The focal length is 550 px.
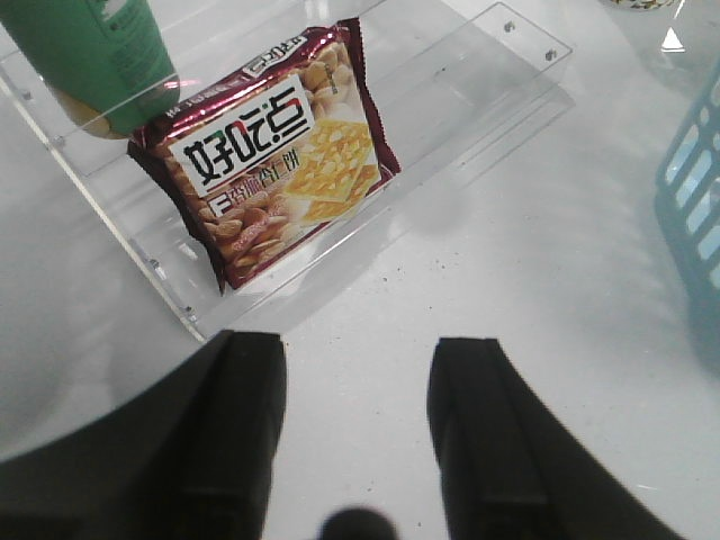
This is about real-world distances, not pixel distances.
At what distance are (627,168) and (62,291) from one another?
1.355ft

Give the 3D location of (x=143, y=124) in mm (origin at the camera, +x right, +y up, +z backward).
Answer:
(-117, 65, -300)

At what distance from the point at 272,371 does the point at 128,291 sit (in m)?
0.311

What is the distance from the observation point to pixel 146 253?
0.392m

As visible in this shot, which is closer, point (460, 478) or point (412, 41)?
point (460, 478)

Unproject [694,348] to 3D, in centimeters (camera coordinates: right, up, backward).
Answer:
(20.7, -6.4, -34.6)

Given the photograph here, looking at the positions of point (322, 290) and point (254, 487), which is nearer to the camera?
point (254, 487)

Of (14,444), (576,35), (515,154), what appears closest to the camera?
(14,444)

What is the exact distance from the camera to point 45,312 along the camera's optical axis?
1.227 ft

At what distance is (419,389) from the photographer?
1.110ft

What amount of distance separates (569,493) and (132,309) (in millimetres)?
351

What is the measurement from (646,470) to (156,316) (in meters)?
0.312

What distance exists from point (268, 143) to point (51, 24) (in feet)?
0.373

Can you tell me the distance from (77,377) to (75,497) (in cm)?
33.0

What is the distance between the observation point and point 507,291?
1.208 feet

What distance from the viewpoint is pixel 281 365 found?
112 mm

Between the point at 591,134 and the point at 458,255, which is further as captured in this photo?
the point at 591,134

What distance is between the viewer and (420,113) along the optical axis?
447mm

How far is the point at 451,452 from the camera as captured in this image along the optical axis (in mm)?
93

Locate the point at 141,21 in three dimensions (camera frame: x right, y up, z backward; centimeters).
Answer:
(-10.8, 10.9, -27.3)

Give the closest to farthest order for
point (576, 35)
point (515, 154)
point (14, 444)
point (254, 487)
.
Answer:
1. point (254, 487)
2. point (14, 444)
3. point (515, 154)
4. point (576, 35)

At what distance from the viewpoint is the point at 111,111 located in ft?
0.952

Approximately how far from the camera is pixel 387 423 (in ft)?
1.082
